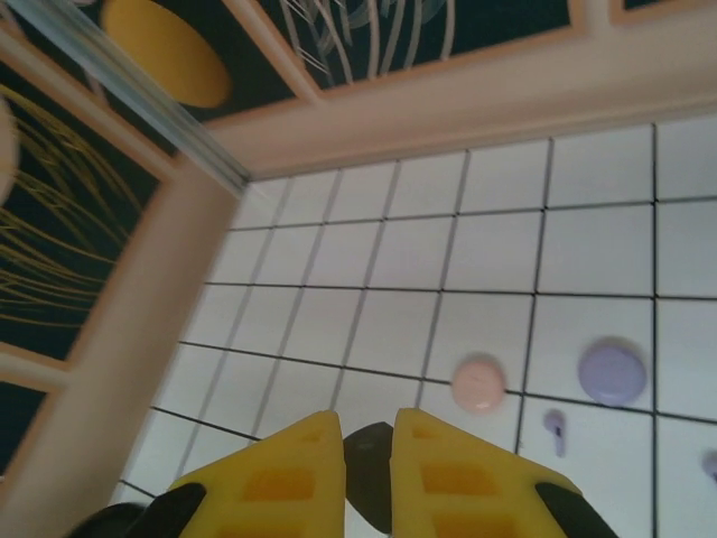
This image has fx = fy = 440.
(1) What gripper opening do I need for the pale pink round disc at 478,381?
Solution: ~4.6 centimeters.
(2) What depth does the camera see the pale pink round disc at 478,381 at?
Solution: ~40.6 centimeters.
